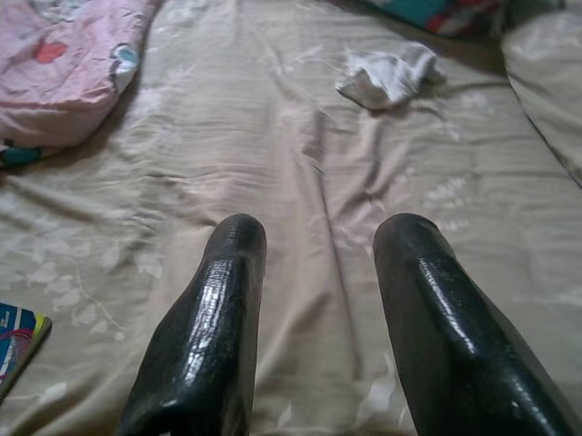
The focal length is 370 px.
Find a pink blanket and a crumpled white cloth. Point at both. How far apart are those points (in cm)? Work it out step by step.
Pink blanket: at (64, 64), depth ≈ 60.2 cm
Crumpled white cloth: at (387, 74), depth ≈ 59.2 cm
Difference in the image plane ≈ 53.2 cm
Depth difference = 60.2 − 59.2 = 1.0 cm
Total distance = √(difference in the image plane² + depth difference²) = √(53.2² + 1.0²) = 53.2 cm
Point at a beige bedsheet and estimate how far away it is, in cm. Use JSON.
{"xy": [272, 154], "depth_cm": 49.1}
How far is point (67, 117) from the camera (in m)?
0.472
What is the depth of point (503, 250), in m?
0.404
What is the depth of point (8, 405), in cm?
29.2
